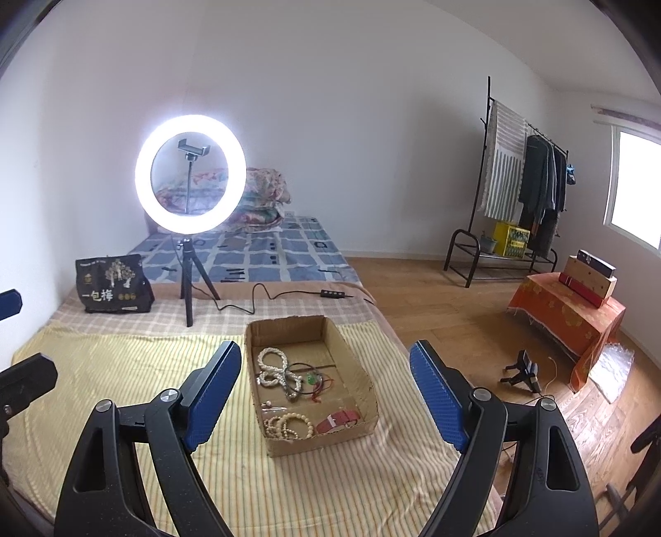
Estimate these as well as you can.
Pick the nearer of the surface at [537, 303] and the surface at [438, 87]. The surface at [537, 303]
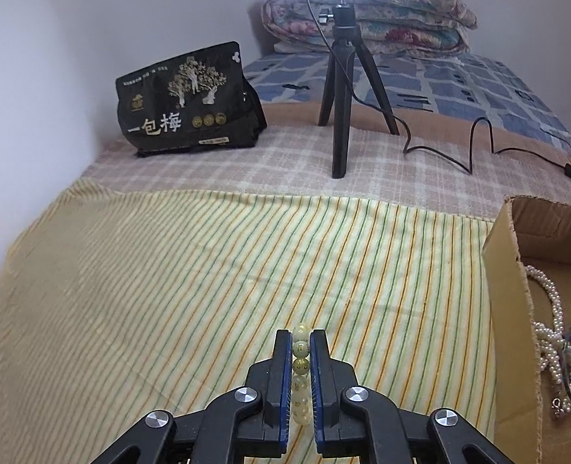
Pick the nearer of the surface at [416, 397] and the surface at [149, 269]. The surface at [416, 397]
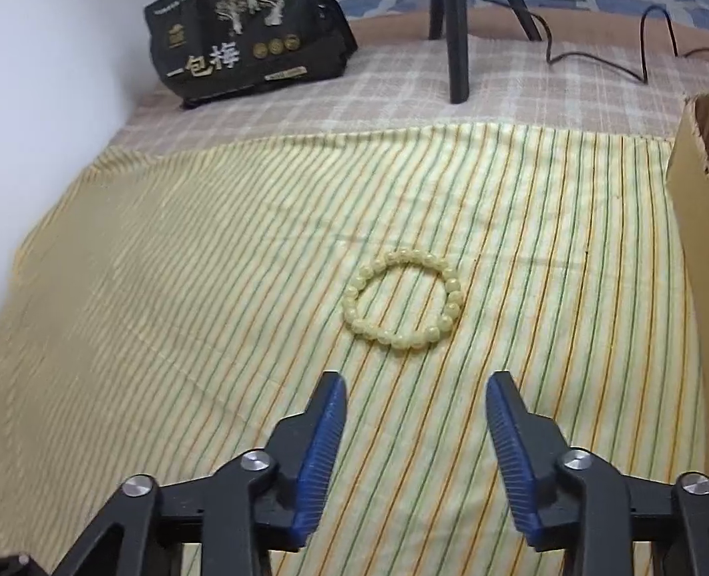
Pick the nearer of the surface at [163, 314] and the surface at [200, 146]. The surface at [163, 314]
